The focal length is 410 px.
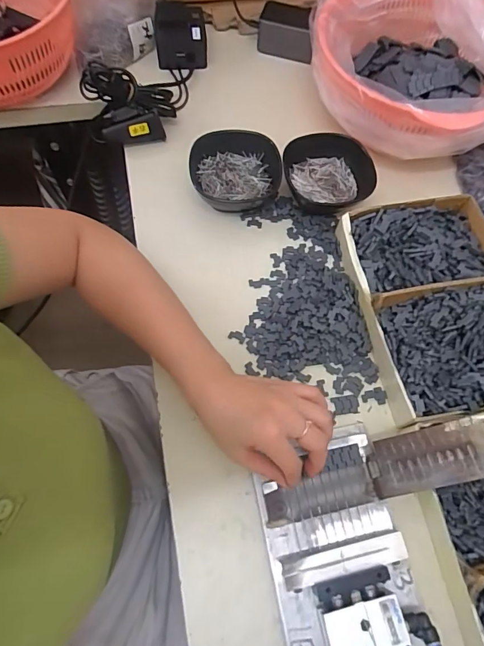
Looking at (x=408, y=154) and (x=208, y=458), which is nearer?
(x=208, y=458)

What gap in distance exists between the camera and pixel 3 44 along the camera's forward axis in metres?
0.446

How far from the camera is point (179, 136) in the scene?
0.554m

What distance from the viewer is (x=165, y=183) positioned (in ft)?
1.738

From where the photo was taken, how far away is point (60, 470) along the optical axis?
1.004 feet

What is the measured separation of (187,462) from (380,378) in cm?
21.7

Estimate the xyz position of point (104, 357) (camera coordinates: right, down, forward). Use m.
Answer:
(-0.208, 0.052, 0.625)

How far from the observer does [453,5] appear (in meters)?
0.504

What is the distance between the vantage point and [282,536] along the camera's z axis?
366mm

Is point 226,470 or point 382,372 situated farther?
point 382,372

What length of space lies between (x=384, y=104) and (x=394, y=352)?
0.272 meters

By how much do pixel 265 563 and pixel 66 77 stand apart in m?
0.655

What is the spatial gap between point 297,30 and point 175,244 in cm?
37.1

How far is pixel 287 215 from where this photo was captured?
1.656ft

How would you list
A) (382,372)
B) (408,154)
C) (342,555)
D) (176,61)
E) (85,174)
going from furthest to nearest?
(85,174) > (176,61) > (408,154) > (382,372) > (342,555)

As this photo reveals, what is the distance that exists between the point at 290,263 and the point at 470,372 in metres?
0.219

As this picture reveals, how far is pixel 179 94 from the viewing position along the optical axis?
0.574 meters

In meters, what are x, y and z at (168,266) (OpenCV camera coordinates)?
(-0.088, -0.068, 0.489)

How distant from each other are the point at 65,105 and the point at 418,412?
0.588 m

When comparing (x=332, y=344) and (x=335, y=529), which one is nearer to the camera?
(x=335, y=529)

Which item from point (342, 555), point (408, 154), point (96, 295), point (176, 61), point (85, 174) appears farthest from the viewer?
point (85, 174)

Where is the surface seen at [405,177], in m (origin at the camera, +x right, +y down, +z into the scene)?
(0.219, -0.196, 0.546)

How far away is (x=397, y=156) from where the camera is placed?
513 millimetres
